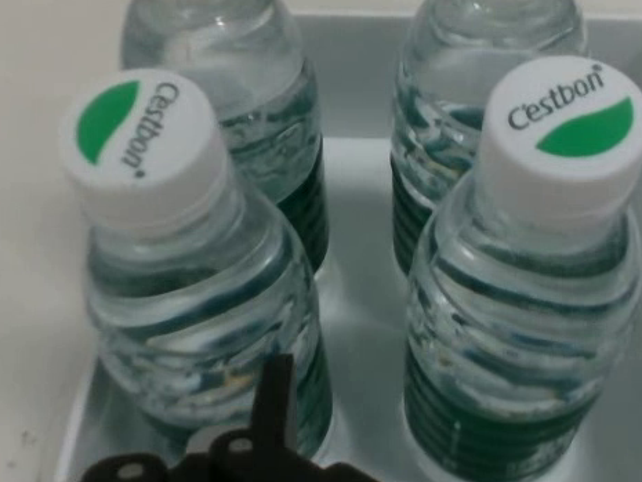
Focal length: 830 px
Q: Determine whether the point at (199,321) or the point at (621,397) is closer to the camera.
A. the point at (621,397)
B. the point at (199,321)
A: B. the point at (199,321)
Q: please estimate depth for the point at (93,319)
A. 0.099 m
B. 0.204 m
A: B. 0.204 m
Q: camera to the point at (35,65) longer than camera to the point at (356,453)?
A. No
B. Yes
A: B. Yes
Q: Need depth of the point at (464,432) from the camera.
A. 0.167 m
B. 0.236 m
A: B. 0.236 m
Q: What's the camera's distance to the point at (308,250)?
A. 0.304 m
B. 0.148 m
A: A. 0.304 m
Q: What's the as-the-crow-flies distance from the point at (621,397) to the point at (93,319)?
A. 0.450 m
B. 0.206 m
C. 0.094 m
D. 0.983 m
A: B. 0.206 m
